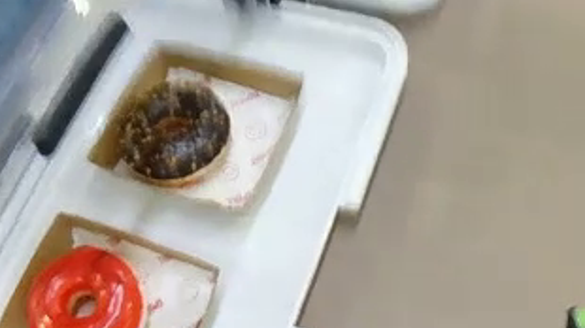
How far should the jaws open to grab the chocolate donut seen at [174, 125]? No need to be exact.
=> About 4 in
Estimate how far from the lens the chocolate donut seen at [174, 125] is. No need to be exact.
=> About 21 in
